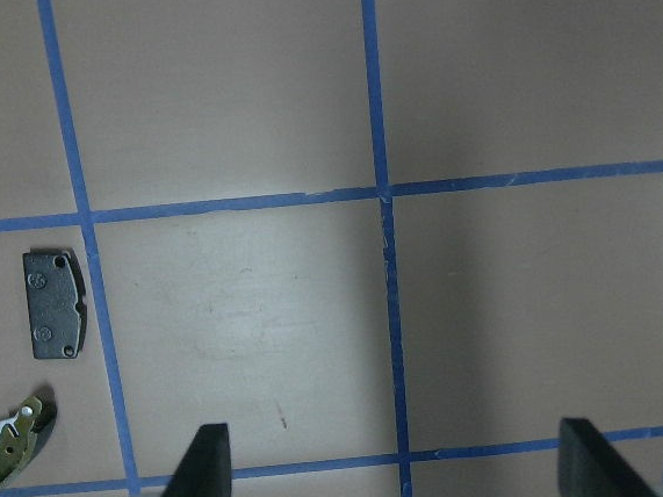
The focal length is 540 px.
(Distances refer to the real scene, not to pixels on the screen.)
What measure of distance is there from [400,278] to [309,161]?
0.122 m

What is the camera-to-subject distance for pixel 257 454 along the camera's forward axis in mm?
495

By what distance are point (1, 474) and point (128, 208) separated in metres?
0.249

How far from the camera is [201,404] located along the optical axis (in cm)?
48.4

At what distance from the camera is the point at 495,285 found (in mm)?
455

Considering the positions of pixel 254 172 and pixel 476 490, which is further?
pixel 476 490

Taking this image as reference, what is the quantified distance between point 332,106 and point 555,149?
0.182 metres

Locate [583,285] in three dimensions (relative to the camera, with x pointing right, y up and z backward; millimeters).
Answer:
(214, -31, -454)

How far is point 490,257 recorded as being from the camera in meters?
0.449

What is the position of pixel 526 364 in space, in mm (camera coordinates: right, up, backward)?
(171, -101, -471)

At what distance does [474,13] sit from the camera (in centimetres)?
40.2

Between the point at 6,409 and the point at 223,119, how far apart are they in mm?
317

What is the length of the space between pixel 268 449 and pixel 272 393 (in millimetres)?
56

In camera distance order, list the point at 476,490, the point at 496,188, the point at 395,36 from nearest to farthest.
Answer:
the point at 395,36 < the point at 496,188 < the point at 476,490

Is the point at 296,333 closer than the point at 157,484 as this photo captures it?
Yes

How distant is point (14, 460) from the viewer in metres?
0.467

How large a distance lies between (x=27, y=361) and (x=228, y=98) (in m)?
0.283

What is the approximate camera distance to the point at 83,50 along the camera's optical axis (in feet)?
1.356

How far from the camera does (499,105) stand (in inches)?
16.49

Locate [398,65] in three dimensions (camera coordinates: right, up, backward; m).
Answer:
(0.052, 0.141, -0.413)

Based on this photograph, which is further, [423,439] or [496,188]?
[423,439]

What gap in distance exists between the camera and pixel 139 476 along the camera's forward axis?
0.501 meters

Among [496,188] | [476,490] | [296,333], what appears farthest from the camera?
[476,490]
